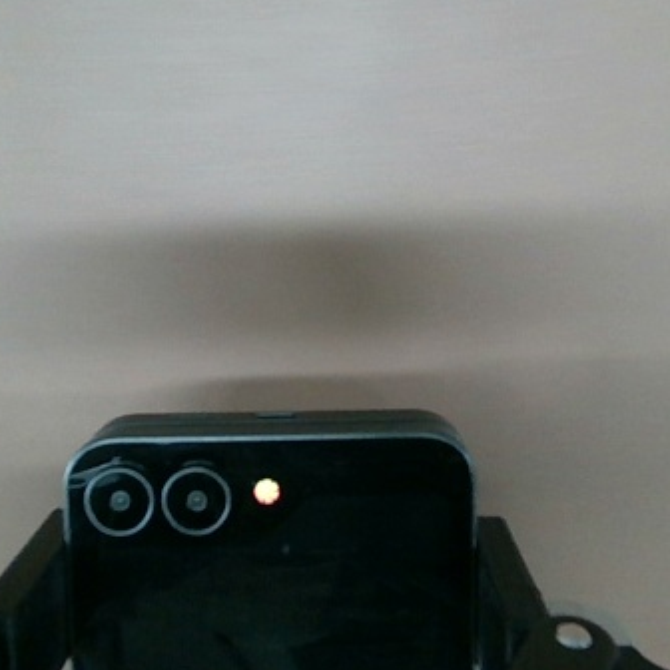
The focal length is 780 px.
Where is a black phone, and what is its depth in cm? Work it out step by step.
Location: (274, 561)
Endpoints: (70, 565), (473, 565)
Size in pixels = 473 - 70 = 403 px
True size ≈ 6.9 cm
Depth = focal length · true size / size in pixels = 780 · 6.9 / 403 = 13.4 cm
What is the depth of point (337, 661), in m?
0.132
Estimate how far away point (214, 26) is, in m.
0.196
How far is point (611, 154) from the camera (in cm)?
20.1
